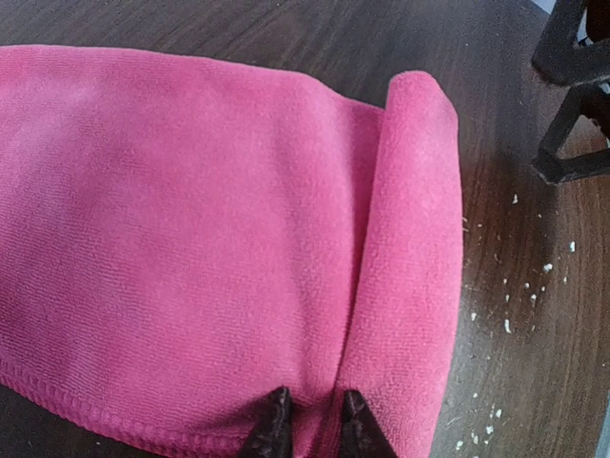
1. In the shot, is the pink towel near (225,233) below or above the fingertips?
In the shot, the pink towel near (225,233) is above the fingertips.
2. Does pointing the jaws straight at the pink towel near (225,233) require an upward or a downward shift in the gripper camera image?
Camera frame says up.
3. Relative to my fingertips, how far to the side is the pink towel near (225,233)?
It's 3.0cm to the left.
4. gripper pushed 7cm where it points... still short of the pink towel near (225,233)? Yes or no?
no
